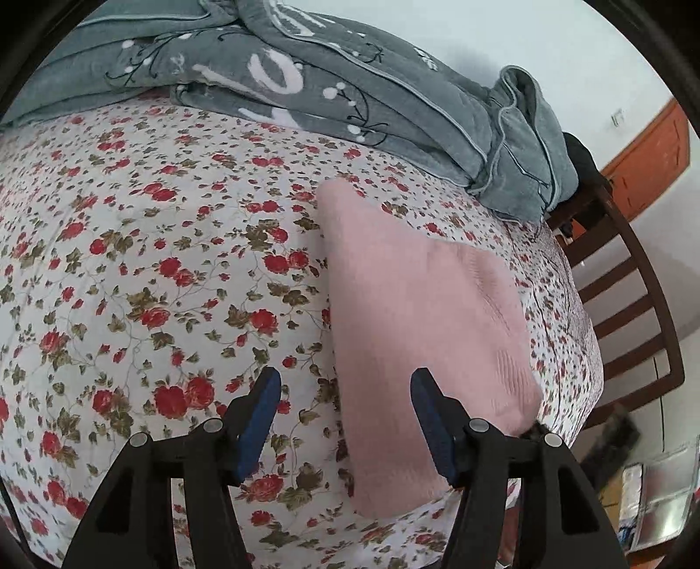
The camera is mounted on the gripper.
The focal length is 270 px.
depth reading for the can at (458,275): can not found
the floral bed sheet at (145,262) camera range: 17 cm
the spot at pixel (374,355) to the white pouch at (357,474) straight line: not in frame
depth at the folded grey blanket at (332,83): 31 cm
